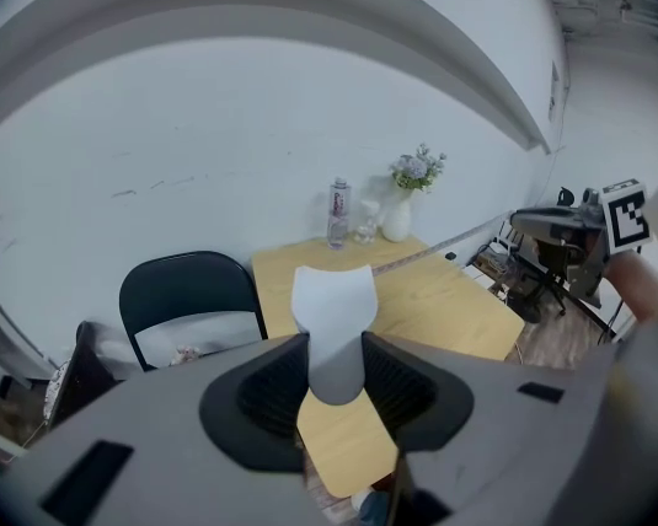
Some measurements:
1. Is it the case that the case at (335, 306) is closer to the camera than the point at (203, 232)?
yep
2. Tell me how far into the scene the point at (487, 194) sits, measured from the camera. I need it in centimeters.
104.4 cm
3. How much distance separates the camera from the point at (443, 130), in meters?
0.587 m
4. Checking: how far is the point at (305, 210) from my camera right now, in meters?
0.562 m
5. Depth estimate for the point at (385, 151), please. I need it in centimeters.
55.0 cm
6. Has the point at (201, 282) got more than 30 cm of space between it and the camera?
yep
